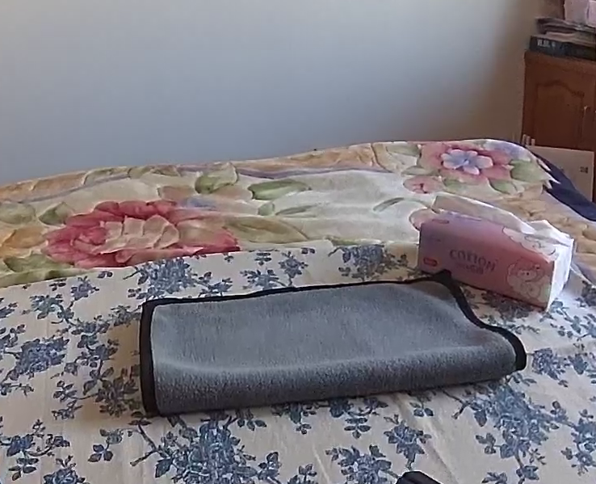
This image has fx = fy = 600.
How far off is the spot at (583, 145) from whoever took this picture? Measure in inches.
66.2

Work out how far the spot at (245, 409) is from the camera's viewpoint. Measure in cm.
40.6

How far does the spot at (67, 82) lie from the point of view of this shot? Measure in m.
1.628

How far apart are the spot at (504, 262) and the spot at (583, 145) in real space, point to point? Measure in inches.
52.3

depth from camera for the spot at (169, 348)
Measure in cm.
45.7

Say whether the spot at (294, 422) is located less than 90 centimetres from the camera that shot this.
yes

